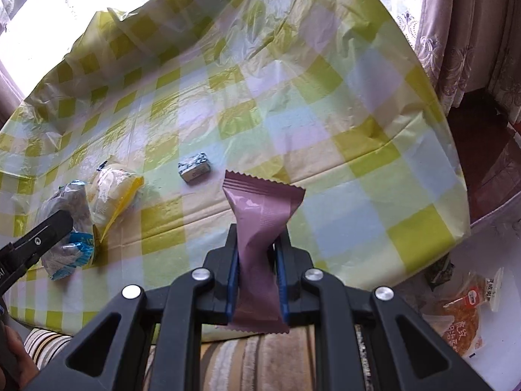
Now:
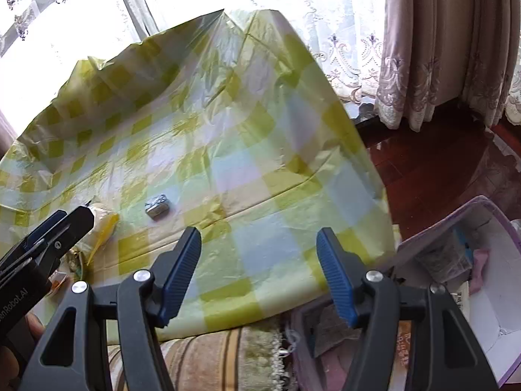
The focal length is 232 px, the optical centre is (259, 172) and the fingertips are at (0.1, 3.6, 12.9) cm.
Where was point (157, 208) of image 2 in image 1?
[195, 170]
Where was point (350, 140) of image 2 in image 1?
[435, 106]
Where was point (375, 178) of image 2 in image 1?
[454, 152]
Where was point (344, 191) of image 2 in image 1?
[426, 162]
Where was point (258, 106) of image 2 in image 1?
[319, 60]
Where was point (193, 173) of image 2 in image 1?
[240, 129]
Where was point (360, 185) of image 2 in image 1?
[444, 157]
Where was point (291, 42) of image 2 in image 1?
out of view
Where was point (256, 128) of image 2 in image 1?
[317, 84]
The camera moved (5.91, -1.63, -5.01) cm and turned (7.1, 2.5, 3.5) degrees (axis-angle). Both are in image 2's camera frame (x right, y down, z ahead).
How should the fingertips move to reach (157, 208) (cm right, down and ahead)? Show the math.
In image 1: (195, 170)
Lens distortion: too large to triangulate
Depth ≈ 28.7 cm
Right of the camera ≈ -13.7 cm
Down from the camera ≈ 4.8 cm
From the fingertips = (right, down, depth) - fingertips = (-13.7, 4.8, 28.7) - (0.1, 3.6, 12.9) = (-13.8, 1.2, 15.8) cm
If I closed now, would that point be between the fingertips? no
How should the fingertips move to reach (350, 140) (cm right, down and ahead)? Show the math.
In image 1: (435, 106)
Lens distortion: too large to triangulate
Depth ≈ 23.1 cm
Right of the camera ≈ 9.7 cm
Down from the camera ≈ -3.4 cm
From the fingertips = (right, down, depth) - fingertips = (9.7, -3.4, 23.1) - (0.1, 3.6, 12.9) = (9.6, -7.0, 10.2) cm
If I closed now, would that point be between the fingertips? no
